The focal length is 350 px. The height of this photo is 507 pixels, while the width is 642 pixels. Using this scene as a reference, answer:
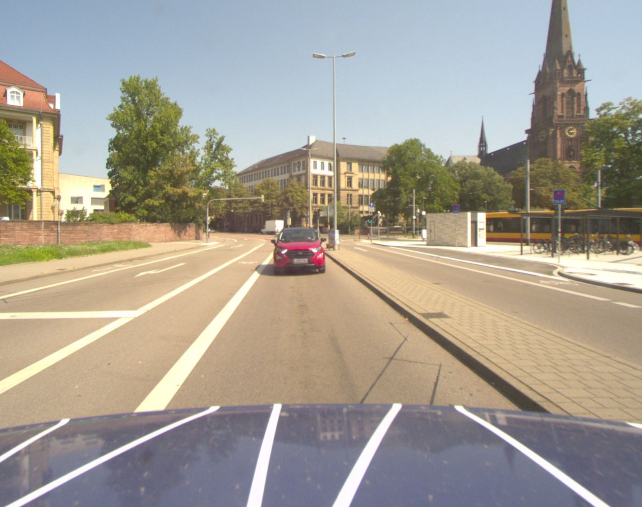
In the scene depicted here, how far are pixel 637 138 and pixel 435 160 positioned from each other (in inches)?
1176

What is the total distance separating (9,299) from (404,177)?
7326 cm

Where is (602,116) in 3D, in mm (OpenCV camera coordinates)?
(40786, -20429, 56402)

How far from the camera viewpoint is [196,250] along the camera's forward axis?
1129 inches

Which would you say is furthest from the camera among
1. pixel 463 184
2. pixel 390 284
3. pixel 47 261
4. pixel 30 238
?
pixel 463 184

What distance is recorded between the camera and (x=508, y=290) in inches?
409

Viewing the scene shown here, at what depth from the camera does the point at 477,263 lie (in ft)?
60.6

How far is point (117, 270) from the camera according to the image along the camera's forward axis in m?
14.8

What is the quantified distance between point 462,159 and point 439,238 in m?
58.5

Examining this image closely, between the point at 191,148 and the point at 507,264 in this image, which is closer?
the point at 507,264

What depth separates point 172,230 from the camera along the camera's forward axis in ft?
134

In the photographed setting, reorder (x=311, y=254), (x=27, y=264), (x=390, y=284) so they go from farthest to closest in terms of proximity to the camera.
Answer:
(x=27, y=264) > (x=311, y=254) > (x=390, y=284)

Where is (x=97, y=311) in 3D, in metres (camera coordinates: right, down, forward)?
(-4.93, 1.28, 7.29)

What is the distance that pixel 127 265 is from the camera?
1694 cm

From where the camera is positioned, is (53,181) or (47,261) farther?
(53,181)

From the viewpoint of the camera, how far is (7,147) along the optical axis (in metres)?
25.7

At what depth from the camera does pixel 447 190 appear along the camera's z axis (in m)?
74.6

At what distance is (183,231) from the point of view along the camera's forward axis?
43371 mm

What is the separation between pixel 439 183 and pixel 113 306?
250 ft

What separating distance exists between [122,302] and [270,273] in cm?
571

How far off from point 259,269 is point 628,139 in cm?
6399

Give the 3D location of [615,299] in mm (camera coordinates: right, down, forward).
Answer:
(6879, 1050, 9486)
